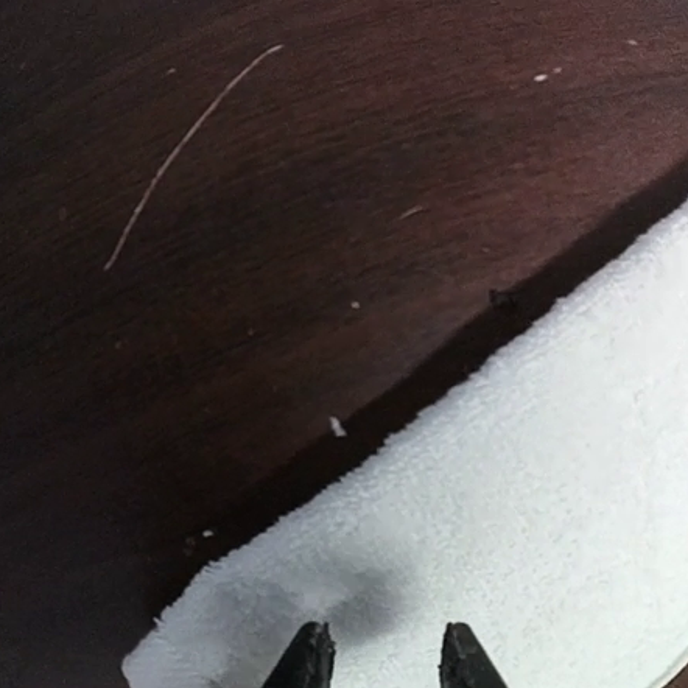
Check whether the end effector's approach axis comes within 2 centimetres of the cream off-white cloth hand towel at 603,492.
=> no
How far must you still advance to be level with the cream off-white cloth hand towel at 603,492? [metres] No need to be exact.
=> I'd say 0.03 metres.
